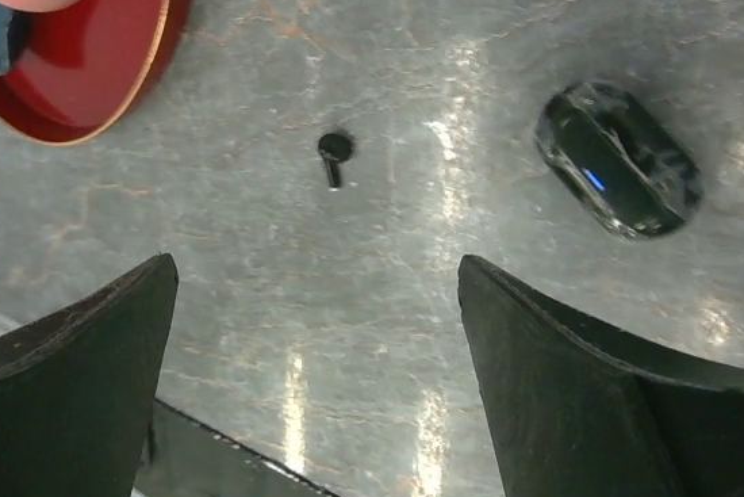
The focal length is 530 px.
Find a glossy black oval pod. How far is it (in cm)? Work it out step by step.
Position in the image: (601, 142)
Endpoints: (556, 95), (681, 227)
Size in pixels = sqrt((681 - 556)^2 + (227 - 95)^2) = 182 px
Actual size: about 6.5 cm
Depth = focal length * actual size / size in pixels = 530 * 6.5 / 182 = 18.9 cm
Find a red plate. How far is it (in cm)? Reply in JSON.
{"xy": [96, 54], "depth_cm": 36.5}
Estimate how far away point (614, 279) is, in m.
0.226
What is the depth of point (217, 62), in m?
0.313
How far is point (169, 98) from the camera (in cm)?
34.2
